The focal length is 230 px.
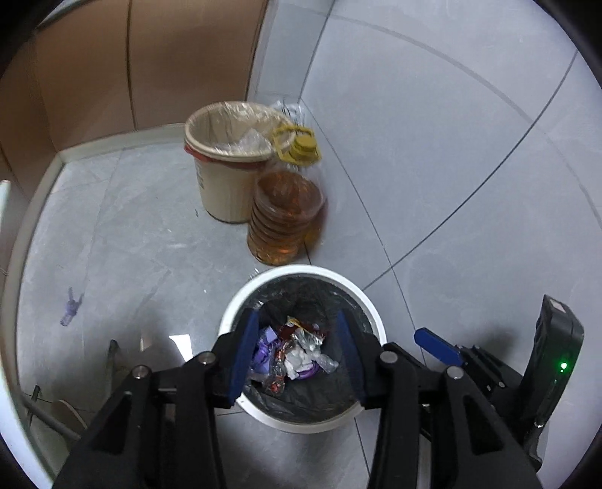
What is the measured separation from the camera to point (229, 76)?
0.61 m

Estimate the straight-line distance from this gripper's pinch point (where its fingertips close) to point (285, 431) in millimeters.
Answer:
211

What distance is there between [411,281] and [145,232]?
2.232 feet

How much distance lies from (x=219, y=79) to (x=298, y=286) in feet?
2.49

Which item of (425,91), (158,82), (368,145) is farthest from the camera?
(158,82)

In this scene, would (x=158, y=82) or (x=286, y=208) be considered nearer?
(x=286, y=208)

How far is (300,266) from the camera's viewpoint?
34.7 centimetres

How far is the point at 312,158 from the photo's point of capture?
0.40 meters

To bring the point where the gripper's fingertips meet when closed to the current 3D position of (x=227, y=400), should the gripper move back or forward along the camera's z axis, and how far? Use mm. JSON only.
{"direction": "back", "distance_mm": 68}

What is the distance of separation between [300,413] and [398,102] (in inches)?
18.90

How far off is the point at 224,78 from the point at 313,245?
66.8 centimetres

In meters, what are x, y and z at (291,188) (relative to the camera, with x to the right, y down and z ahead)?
(-0.014, -0.139, 0.483)

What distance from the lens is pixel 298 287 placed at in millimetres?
374

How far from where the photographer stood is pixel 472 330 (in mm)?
208

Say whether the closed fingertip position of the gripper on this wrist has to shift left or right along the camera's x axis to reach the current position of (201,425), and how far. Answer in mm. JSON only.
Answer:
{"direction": "left", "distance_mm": 26}

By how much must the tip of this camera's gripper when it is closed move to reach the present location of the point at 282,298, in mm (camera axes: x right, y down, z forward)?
(-25, 41, 253)

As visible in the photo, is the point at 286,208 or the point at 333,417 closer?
the point at 333,417

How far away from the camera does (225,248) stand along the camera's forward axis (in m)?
0.62

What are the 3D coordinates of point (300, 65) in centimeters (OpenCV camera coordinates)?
(0.8, -54.2, 50.5)

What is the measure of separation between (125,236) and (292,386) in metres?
0.61

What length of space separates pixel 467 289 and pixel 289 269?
0.807ft

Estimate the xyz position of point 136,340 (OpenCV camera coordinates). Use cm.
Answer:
(-39.2, 21.2, 43.5)

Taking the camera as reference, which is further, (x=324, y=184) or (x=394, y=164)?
(x=324, y=184)

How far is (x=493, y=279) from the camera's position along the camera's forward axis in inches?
7.20

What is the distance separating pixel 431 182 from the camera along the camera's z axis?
254mm

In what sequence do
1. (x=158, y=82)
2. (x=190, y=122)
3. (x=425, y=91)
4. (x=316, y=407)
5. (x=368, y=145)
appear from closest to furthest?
(x=425, y=91)
(x=316, y=407)
(x=368, y=145)
(x=190, y=122)
(x=158, y=82)

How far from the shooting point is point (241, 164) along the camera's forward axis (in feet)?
1.49
